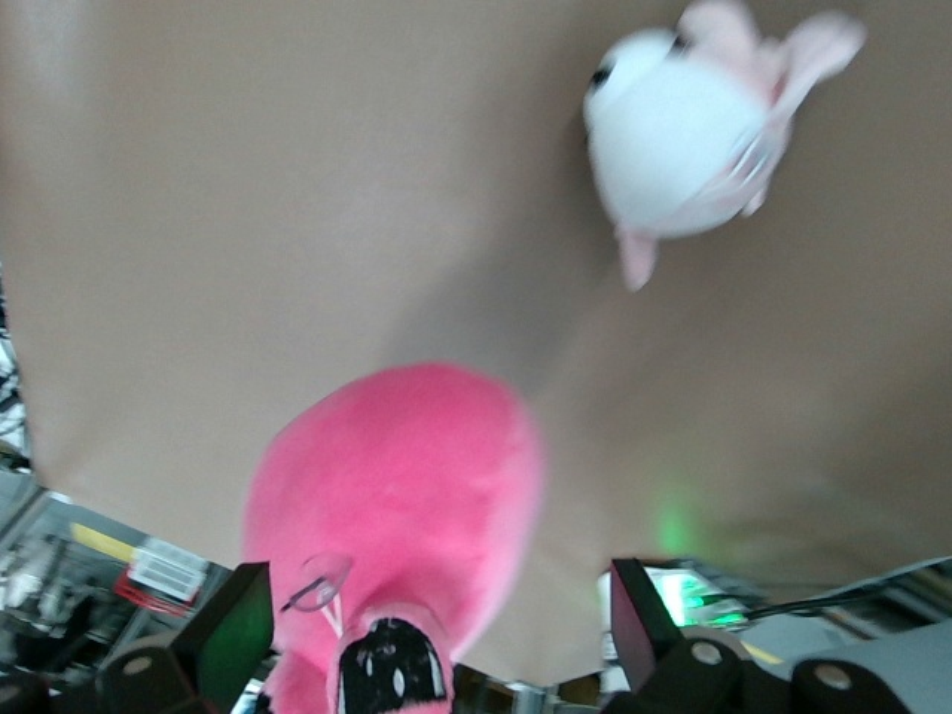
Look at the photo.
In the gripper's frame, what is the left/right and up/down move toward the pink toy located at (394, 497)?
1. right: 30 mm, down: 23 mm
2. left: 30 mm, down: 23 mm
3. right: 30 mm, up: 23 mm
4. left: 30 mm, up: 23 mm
2.
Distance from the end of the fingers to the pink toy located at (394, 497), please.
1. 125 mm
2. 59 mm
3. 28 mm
1.
